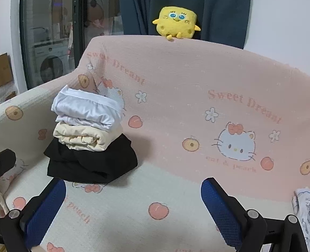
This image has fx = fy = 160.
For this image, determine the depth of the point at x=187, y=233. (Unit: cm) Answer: 35.9 centimeters
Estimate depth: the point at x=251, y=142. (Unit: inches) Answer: 23.5 inches
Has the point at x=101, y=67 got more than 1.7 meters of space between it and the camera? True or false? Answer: false
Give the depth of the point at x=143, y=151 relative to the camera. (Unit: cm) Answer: 62.1 centimeters
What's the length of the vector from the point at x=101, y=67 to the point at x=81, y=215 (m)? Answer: 0.627 meters
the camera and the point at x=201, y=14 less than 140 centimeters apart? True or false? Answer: true
